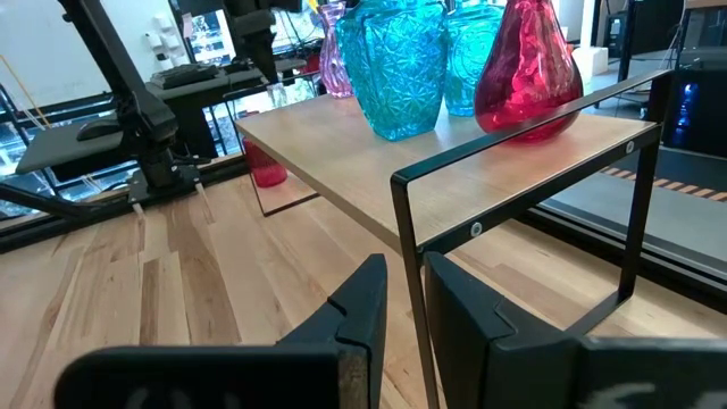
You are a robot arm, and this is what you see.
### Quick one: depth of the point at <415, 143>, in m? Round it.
The depth is 0.28 meters.

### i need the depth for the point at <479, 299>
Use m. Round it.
Depth: 0.07 meters.

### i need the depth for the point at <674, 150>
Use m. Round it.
Looks like 2.26 meters.

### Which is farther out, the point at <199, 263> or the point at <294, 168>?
The point at <199, 263>.

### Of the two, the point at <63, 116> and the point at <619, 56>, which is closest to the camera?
It looks like the point at <63, 116> is nearer.

